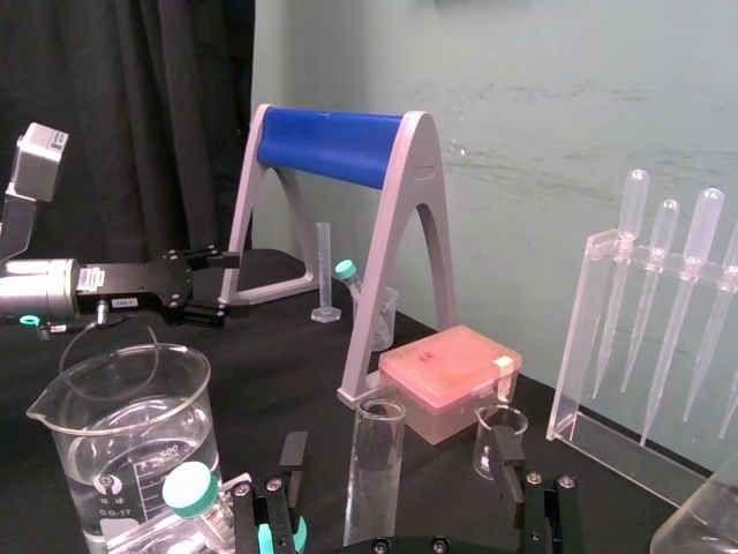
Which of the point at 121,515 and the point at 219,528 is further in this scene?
the point at 121,515

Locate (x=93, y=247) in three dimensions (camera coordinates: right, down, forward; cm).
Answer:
(-70.9, -9.3, 114.2)

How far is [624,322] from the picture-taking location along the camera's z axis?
25.16 inches

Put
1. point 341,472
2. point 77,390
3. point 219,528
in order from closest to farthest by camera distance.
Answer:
point 219,528 < point 77,390 < point 341,472

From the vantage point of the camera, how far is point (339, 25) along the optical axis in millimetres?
1026

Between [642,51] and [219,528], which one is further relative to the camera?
[642,51]

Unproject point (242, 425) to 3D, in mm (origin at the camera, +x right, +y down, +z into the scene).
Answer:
(-121, 131, 419)

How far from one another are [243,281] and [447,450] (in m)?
0.474

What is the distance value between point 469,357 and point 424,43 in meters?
0.662

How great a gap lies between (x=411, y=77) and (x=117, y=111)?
0.667 m

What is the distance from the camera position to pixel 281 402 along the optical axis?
45.4cm

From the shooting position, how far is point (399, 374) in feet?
1.371

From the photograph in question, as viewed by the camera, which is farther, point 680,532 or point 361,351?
point 361,351

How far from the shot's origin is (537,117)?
0.703m

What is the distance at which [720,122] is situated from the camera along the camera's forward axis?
1.724 feet

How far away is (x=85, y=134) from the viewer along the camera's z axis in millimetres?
1044

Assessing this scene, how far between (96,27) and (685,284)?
3.852 ft

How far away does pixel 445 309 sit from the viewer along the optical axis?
503 millimetres

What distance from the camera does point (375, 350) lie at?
0.549 m

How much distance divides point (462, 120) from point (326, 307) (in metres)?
0.438

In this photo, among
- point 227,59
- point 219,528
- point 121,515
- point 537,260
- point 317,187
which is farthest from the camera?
point 317,187

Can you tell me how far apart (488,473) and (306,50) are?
1.117 meters

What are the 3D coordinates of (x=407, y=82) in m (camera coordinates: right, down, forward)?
(0.068, -0.402, 0.900)
